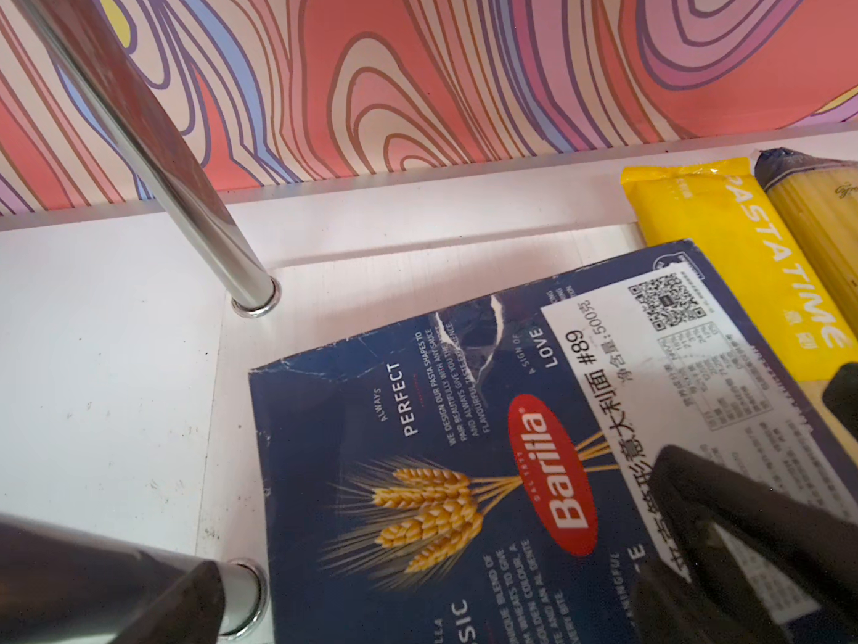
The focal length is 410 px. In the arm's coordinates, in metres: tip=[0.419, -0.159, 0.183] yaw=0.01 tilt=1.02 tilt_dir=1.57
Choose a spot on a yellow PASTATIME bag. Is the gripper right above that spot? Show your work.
Yellow PASTATIME bag: at (704, 203)
Spot straight below the gripper: (424, 596)
Offset right in the image ≈ 0.173 m
Offset up in the image ≈ 0.199 m
Image right, in the arm's axes = (cos(yaw), sin(yaw)) = (cos(0.01), sin(0.01)) = (1.000, 0.010)
Image up, in the arm's axes = (-sin(yaw), cos(yaw)) = (-0.010, 1.000)
Move = offset right * image right + offset up * image up = 0.173 * (1.000, 0.010) + 0.199 * (-0.010, 1.000) = (0.171, 0.201) m
Goal = tip + move = (0.419, -0.159) + (0.171, 0.201) = (0.590, 0.042) m
Length of the move = sqrt(0.171^2 + 0.201^2) = 0.264 m
Lined up (within 0.02 m)? 0.264 >= 0.02, so no
